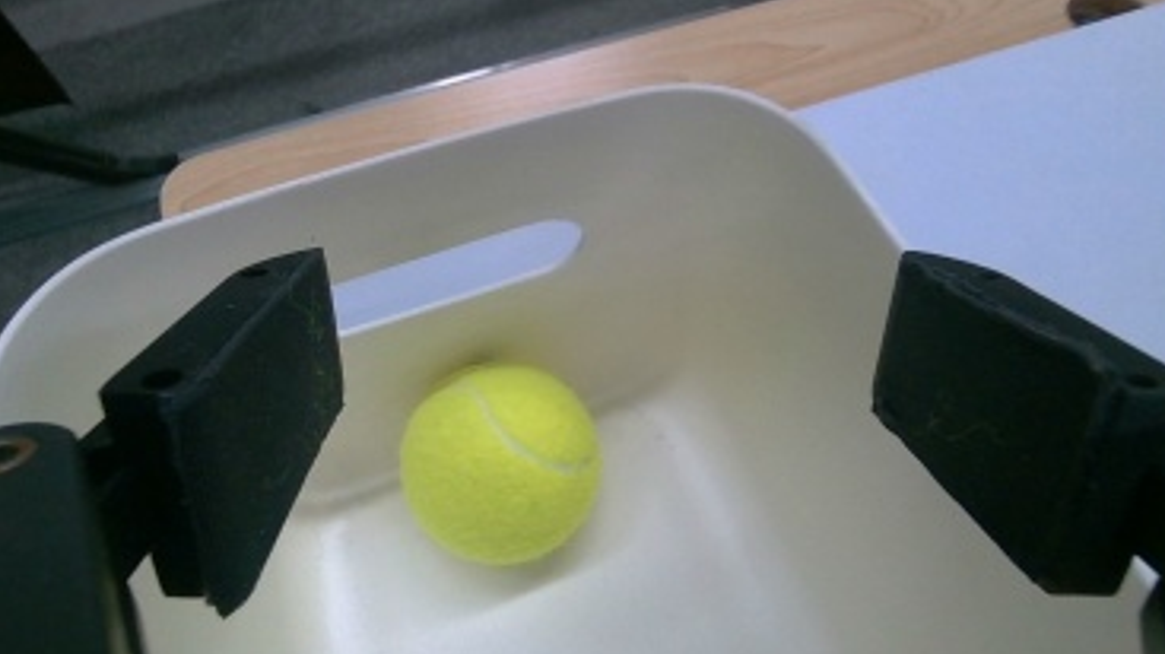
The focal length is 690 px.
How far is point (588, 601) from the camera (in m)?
0.246
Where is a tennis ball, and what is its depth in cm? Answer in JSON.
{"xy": [503, 465], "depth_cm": 21.1}
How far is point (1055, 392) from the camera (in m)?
0.072
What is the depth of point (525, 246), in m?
0.305
